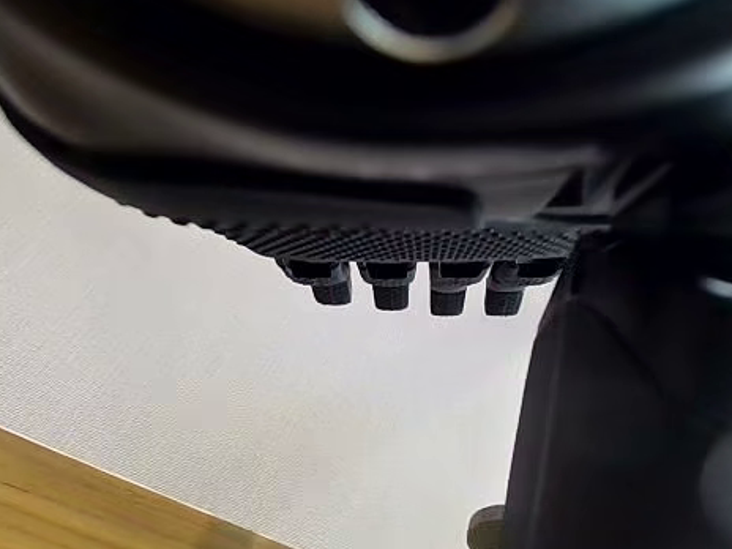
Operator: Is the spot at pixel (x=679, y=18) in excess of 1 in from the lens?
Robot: Yep
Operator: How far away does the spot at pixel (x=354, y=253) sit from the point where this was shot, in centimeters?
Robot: Somewhere near 8.9 cm.
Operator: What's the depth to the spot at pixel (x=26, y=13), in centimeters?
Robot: Somewhere near 4.5 cm.
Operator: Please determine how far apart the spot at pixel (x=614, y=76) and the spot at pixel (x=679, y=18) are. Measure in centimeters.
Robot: 0.7 cm or so.
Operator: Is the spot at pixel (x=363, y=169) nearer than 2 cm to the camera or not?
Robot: Nope
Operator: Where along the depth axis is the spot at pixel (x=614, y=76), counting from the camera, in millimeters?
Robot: 44 mm, roughly.
